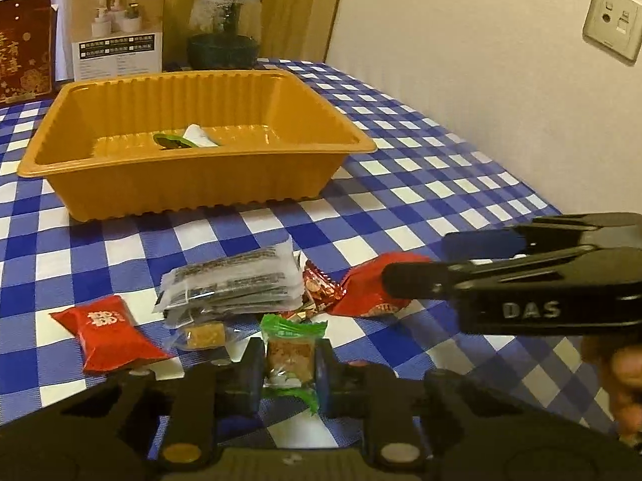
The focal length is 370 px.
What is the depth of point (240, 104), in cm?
41.1
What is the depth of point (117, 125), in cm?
36.8
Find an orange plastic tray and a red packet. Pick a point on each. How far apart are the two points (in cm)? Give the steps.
Orange plastic tray: at (105, 177), depth ~ 23.1 cm
Red packet: at (366, 297), depth ~ 22.5 cm
Gap across the image ~ 19.2 cm
Depth gap = 23.1 - 22.5 = 0.6 cm
Total distance = sqrt(gap across the image**2 + depth gap**2) = sqrt(19.2**2 + 0.6**2) = 19.2 cm
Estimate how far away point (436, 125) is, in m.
0.555
